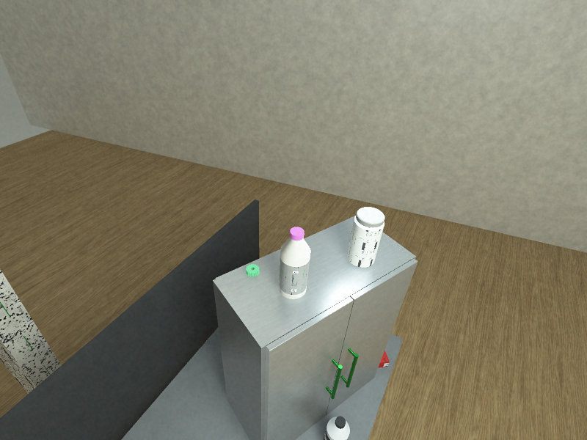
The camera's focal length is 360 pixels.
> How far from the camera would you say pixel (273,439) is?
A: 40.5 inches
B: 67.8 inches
A: 40.5 inches
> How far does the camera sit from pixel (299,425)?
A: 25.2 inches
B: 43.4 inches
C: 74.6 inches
B: 43.4 inches
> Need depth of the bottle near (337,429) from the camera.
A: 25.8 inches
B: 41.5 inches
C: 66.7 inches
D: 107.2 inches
B: 41.5 inches
